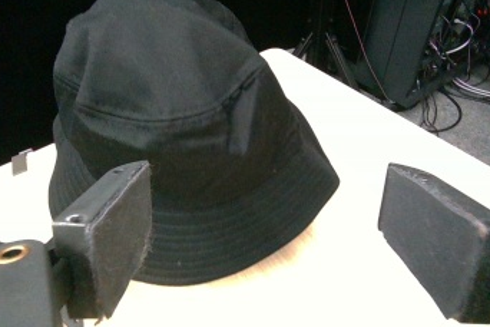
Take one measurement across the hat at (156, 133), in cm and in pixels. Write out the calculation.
Physical size ≈ 23.1 cm
Opposite edges: (76, 15), (246, 266)
Size in the image = √((246 - 76)² + (266 - 15)²) = 303 px
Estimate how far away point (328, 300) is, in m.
0.30
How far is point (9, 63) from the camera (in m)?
0.93
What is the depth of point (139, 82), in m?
0.19
